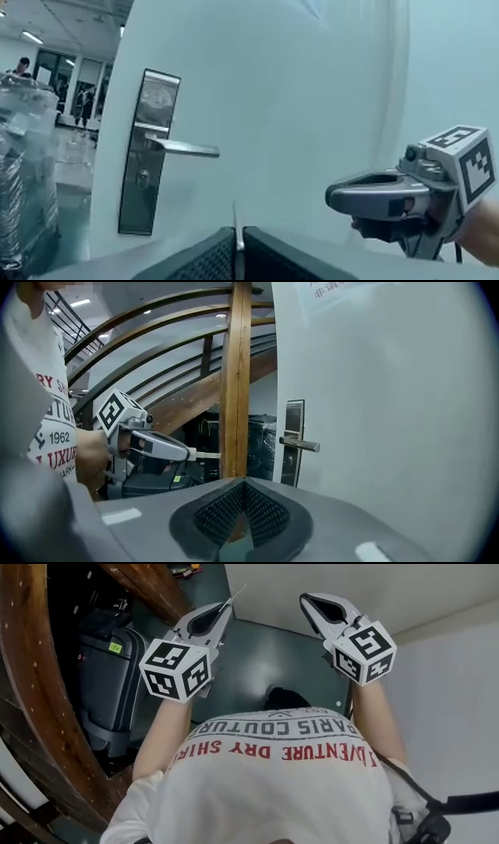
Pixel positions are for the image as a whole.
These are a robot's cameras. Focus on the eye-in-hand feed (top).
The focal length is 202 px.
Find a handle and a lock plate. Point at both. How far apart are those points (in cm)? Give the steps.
Handle: pixel (183, 146), depth ≈ 34.4 cm
Lock plate: pixel (140, 177), depth ≈ 37.4 cm
Offset in the image plane ≈ 11.8 cm
Depth offset = 37.4 − 34.4 = 3.0 cm
Total distance = √(offset in the image plane² + depth offset²) = √(11.8² + 3.0²) = 12.2 cm
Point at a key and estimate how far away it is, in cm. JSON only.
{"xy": [239, 251], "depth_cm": 9.6}
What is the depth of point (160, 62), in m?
0.37
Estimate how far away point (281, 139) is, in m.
0.51
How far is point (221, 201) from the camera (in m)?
0.46
